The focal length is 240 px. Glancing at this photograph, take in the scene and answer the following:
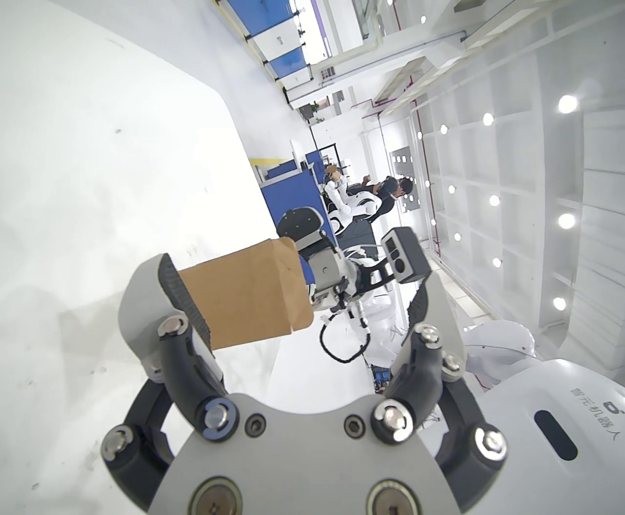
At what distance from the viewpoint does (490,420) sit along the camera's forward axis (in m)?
0.34

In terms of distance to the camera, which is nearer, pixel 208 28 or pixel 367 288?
pixel 367 288

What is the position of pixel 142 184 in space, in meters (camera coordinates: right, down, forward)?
(-0.199, -0.098, 0.279)

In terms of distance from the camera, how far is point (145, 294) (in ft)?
0.27

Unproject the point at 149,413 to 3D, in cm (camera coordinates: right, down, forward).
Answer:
(-5.1, 4.9, 7.3)

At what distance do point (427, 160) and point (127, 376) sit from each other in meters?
8.23

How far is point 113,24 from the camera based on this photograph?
43.03 inches

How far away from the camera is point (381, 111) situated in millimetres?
6653

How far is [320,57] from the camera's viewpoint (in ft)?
17.46

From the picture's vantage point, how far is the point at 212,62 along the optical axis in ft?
7.59

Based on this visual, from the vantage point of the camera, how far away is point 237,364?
0.36 m

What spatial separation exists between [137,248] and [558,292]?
22.183ft

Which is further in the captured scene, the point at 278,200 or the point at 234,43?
the point at 234,43

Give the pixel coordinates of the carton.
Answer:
(243, 298)

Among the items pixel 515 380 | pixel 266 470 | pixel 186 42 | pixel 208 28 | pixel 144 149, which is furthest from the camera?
pixel 208 28

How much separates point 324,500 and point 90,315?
0.763ft

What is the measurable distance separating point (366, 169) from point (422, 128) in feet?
6.32

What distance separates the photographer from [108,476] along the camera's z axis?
16.1 cm
